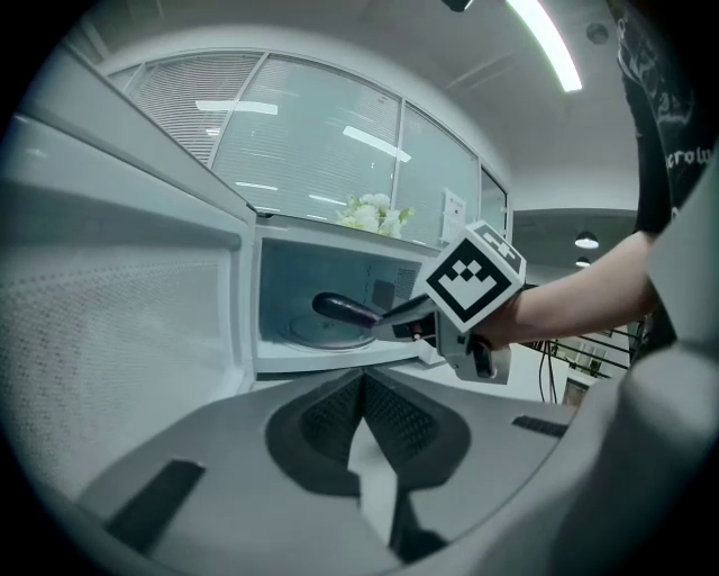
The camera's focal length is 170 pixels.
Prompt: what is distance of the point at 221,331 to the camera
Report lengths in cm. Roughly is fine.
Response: 14 centimetres

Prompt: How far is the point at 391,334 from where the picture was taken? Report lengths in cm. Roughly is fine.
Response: 21 centimetres

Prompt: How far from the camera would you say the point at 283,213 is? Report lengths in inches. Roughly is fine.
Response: 31 inches

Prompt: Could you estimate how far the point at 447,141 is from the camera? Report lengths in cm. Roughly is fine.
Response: 117 centimetres

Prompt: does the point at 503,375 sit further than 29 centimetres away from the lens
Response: no

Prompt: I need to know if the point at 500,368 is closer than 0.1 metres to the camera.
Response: no

